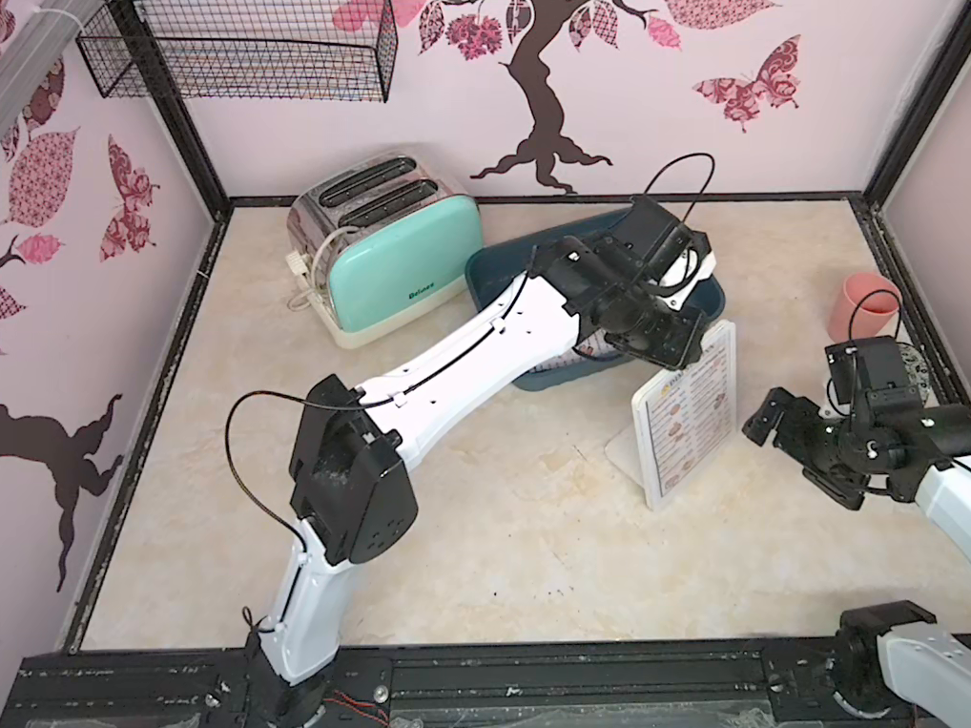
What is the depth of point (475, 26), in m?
1.031
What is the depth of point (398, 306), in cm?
102.8
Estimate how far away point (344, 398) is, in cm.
49.8
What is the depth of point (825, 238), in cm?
117.5
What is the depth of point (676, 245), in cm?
63.5
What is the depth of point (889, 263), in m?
1.202
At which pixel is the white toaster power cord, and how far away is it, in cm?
(307, 298), 106.4 cm
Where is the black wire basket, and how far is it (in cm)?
(330, 41), 81.5 cm
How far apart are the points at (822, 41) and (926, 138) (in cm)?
24.9
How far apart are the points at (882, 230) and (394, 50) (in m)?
0.912
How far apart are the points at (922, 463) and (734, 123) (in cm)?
74.8
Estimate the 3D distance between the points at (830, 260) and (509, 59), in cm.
62.1
